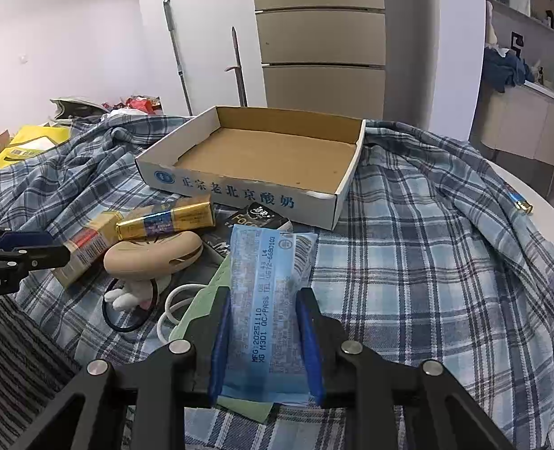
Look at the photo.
(1) Distance from camera: which is greater, the spot at pixel <143, 322> or the spot at pixel <74, 57>?
Solution: The spot at pixel <74, 57>.
(2) Distance of the spot at pixel <268, 14> from the lens?
Solution: Around 86.5 cm.
(3) In this picture, how far from the camera is the spot at pixel <370, 319>?
Solution: Around 17.7 cm.
(4) Give me the depth of the spot at pixel <117, 170>.
Solution: Around 34.6 cm.
